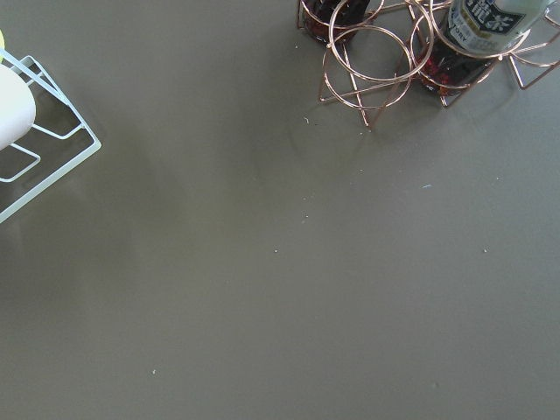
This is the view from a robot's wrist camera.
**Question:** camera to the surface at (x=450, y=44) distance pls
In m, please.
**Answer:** 0.366 m

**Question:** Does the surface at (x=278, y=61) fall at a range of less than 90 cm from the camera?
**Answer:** yes

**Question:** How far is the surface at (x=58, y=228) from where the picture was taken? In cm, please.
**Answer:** 43.3 cm

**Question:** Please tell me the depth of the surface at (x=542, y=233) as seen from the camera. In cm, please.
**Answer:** 42.9 cm

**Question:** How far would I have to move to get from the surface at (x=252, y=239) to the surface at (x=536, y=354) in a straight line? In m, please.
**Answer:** 0.312 m

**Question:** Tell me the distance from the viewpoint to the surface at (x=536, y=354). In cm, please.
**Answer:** 41.0 cm

